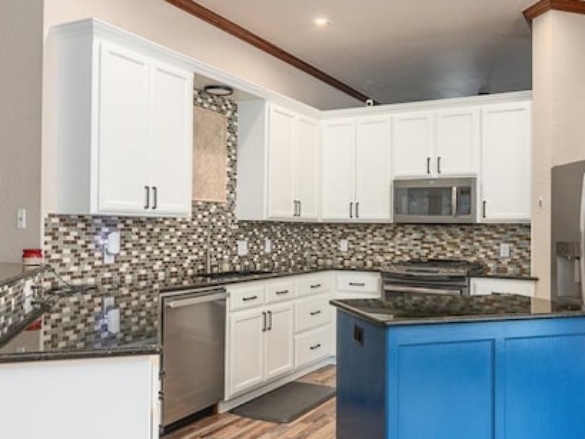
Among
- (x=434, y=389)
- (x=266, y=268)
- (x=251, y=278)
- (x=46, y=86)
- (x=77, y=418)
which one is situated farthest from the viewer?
(x=266, y=268)

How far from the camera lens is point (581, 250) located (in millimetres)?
3683

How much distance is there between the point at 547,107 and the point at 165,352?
3326 mm

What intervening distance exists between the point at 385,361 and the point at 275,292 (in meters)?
2.32

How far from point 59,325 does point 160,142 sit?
1.79 meters

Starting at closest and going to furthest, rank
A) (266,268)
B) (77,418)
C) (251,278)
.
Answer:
(77,418) → (251,278) → (266,268)

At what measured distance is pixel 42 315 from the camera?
7.71 feet

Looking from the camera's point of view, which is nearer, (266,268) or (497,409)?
(497,409)

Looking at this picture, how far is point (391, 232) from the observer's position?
5.88 m

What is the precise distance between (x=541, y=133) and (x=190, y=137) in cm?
270

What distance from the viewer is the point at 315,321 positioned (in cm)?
506

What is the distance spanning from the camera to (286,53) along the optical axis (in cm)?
560

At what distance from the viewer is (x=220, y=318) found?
12.6ft

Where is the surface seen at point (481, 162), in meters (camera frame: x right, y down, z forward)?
(1.69, -0.51, 5.01)

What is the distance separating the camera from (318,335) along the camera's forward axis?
5092 mm

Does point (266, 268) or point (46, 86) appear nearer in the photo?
point (46, 86)

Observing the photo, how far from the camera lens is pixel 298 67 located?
5.89 metres

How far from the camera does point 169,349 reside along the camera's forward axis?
3.45m

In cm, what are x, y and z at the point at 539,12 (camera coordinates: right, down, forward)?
(191, -160, 434)

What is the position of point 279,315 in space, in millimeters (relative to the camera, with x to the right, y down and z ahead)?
(-99, 764, 4525)

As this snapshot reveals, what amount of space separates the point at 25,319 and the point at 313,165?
12.0 ft

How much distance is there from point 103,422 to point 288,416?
2400mm
